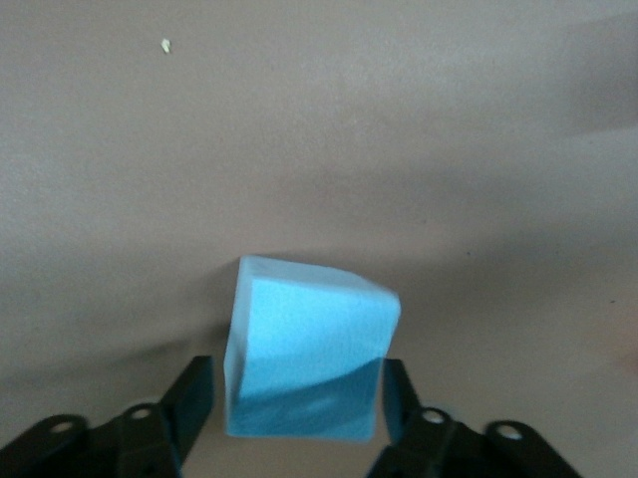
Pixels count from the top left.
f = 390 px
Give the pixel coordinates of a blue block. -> (308, 352)
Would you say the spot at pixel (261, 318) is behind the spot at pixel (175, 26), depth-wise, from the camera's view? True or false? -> false
